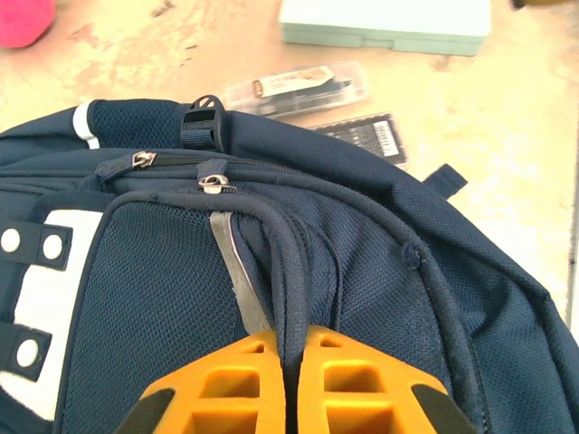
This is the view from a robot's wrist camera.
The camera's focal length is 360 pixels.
- Please report the distance between the lens and the spot at pixel x=149, y=353.
- 0.118 m.
- depth from camera for the spot at pixel x=463, y=104
- 0.320 m.
- What is the depth value of the spot at pixel x=404, y=72?
- 0.338 m.
- I'd like to know which is nearer the camera: the spot at pixel x=368, y=242 or the spot at pixel x=366, y=51.
- The spot at pixel x=368, y=242.
- distance from camera to the spot at pixel x=118, y=39?
- 0.388 m.
